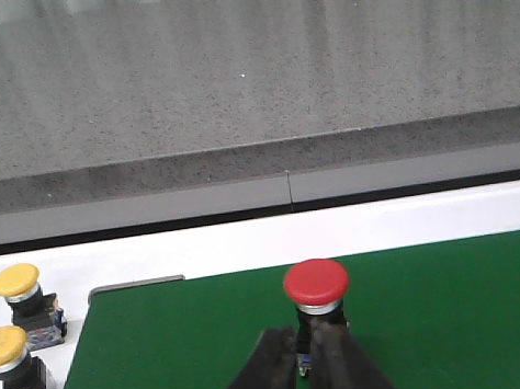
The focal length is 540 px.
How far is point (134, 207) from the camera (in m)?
0.598
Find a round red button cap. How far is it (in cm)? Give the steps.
Location: (317, 282)
Edge pixels: (284, 282), (348, 282)
Apparent span = 348 - 284 = 64 px
Actual span: about 3.9 cm
Depth = focal length * actual span / apparent span = 540 * 3.9 / 64 = 32.9 cm
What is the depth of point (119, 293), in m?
0.436
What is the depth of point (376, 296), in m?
0.401
